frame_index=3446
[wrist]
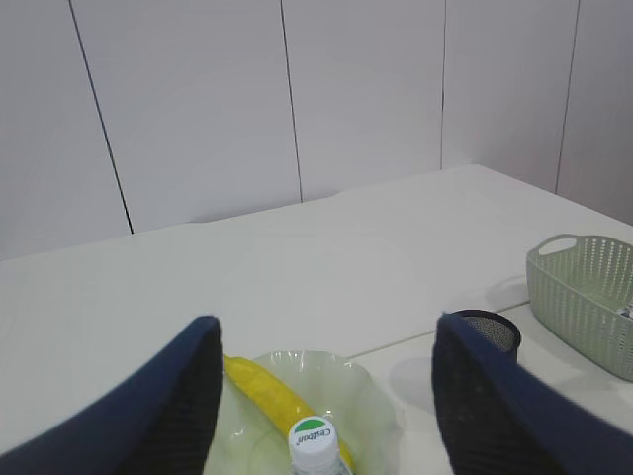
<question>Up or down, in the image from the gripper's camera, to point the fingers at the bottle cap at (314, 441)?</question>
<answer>Down</answer>
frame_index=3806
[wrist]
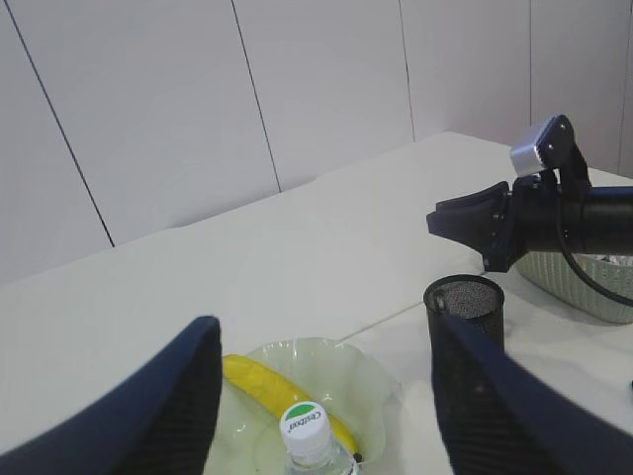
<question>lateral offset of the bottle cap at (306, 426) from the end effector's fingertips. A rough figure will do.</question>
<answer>Left: 10 mm</answer>
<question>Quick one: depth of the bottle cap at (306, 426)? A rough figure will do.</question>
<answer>314 mm</answer>
